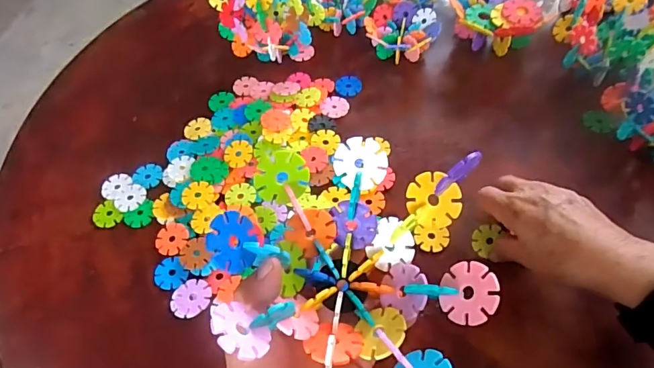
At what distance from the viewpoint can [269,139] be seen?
46.7 centimetres

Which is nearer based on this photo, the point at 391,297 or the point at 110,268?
the point at 391,297

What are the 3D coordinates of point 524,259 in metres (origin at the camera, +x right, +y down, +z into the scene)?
(0.150, 0.057, 0.333)

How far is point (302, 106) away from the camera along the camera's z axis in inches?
19.69

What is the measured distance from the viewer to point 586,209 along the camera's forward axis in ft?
1.054

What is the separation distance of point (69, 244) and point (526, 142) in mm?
475

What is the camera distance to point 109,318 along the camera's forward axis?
38.2cm

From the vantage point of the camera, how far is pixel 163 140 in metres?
0.494

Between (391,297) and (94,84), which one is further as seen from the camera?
(94,84)

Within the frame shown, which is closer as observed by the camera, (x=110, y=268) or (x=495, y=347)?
(x=495, y=347)

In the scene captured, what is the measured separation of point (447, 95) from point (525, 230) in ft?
0.750

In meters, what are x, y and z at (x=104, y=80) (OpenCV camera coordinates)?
(-0.278, -0.129, 0.547)

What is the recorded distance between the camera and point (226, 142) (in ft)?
1.555

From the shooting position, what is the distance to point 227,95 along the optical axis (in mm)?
527

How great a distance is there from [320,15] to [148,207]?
0.303 metres

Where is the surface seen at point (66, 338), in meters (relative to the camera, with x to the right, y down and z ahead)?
(-0.222, 0.131, 0.372)

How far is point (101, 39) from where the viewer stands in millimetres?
604

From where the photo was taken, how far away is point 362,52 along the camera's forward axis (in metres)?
0.559

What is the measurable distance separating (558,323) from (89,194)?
45.8cm

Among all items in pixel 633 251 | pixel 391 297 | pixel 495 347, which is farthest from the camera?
pixel 495 347

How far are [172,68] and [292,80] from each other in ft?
0.519

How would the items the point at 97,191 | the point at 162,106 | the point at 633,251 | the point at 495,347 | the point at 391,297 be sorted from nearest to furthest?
the point at 391,297
the point at 633,251
the point at 495,347
the point at 97,191
the point at 162,106

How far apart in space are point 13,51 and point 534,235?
64.07 inches
